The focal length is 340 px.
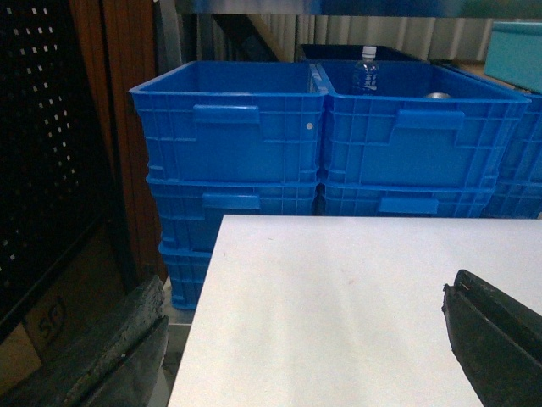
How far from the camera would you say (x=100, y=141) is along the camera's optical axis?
99.4cm

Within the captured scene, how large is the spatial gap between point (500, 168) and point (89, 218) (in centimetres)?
100.7

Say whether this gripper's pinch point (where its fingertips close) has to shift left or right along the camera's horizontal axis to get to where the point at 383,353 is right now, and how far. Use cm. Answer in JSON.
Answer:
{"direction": "right", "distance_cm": 10.7}

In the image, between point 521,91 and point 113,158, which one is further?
point 113,158

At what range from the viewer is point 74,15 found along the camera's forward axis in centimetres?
84.6

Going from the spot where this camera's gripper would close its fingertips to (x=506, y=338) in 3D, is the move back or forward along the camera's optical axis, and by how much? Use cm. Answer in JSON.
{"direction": "back", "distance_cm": 2.2}

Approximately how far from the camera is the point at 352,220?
0.62m

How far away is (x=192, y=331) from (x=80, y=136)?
746 mm

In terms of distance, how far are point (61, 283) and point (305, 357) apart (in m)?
0.80

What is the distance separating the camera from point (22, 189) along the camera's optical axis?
74.1 centimetres

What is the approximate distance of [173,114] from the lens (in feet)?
1.82

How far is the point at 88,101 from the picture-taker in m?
0.93

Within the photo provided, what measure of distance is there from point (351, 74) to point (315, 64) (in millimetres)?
103

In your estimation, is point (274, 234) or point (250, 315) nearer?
point (250, 315)

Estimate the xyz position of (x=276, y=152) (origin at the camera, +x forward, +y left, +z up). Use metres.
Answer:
(0.587, 0.004, 0.101)

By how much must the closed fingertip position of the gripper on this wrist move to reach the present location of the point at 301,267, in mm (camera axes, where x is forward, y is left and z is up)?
(408, -25, -61)

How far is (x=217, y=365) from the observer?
1.191ft

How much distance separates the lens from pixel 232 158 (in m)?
0.59

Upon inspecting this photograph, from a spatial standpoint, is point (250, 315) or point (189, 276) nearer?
point (250, 315)

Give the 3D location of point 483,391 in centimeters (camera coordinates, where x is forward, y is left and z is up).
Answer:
(8.6, -5.1, -4.5)

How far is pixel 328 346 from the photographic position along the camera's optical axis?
38.7 cm

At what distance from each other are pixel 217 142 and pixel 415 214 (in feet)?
1.27

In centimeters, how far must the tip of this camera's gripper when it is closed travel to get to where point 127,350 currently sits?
5.0

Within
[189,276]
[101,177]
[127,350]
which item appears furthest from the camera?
[101,177]

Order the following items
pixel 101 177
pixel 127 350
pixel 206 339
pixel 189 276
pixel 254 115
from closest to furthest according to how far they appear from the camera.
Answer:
pixel 127 350 → pixel 206 339 → pixel 254 115 → pixel 189 276 → pixel 101 177

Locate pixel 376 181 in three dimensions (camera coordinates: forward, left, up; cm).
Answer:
(61.5, -17.5, 5.3)

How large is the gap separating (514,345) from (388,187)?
562mm
